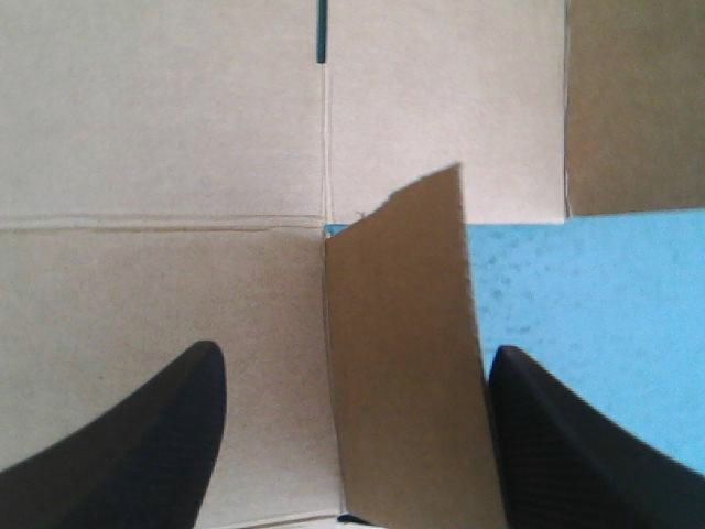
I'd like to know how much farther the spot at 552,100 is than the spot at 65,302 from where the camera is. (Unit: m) 0.053
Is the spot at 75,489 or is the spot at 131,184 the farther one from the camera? spot at 131,184
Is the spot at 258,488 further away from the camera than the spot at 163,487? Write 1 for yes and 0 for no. 1
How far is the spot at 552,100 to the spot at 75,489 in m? 0.224
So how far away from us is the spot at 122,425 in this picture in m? 0.084
